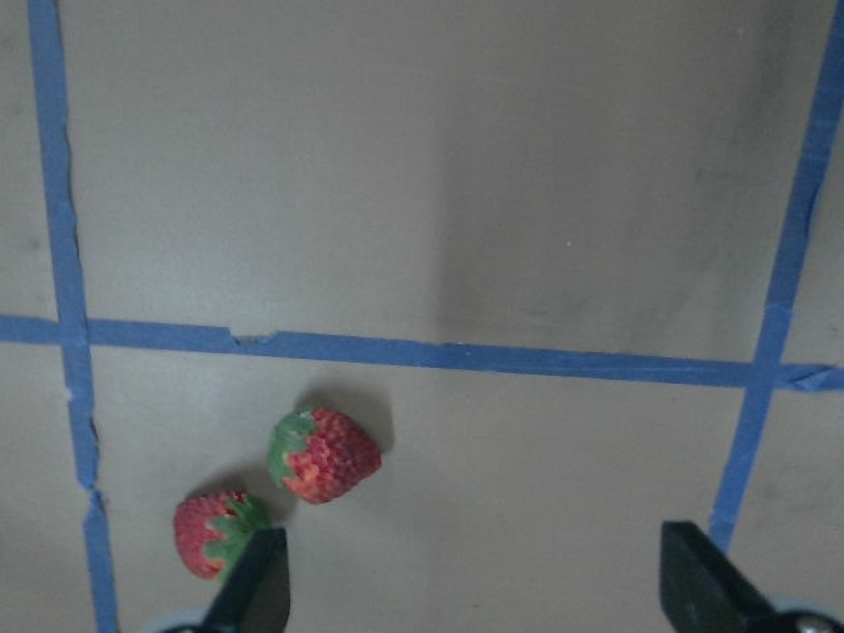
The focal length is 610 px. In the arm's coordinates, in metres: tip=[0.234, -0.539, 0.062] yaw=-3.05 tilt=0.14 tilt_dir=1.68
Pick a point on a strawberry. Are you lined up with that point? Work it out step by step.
Strawberry: at (323, 454)
Spot straight below the gripper: (458, 433)
Error right in the picture ~ -0.045 m
Error up in the picture ~ 0.006 m, after correcting for the viewing angle (in raw pixels, the point is below the landing spot)
Picture right, in the arm's axes = (cos(yaw), sin(yaw)) = (cos(-3.05), sin(-3.05)) = (-0.996, -0.091)
Picture up, in the arm's axes = (-sin(yaw), cos(yaw)) = (0.091, -0.996)
Move = error right * picture right + error up * picture up = -0.045 * (-0.996, -0.091) + 0.006 * (0.091, -0.996) = (0.045, -0.002) m
Goal = tip + move = (0.234, -0.539) + (0.045, -0.002) = (0.279, -0.541) m
Distance to move = sqrt(0.045**2 + (-0.002)**2) = 0.045 m
Lined up (within 0.02 m)? 0.045 >= 0.02, so no
